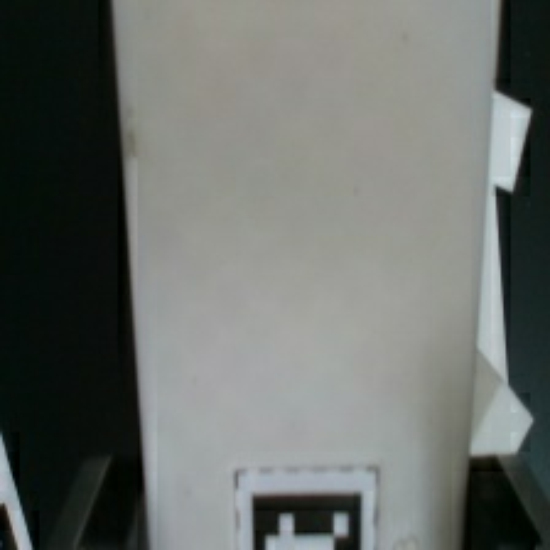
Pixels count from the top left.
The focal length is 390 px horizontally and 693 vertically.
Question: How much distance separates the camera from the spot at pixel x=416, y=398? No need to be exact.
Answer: That's 7 cm.

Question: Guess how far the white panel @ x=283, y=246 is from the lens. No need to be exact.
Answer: Maybe 7 cm.

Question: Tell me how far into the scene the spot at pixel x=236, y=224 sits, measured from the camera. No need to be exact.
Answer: I'd say 7 cm.

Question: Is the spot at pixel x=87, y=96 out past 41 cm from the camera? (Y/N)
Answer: N

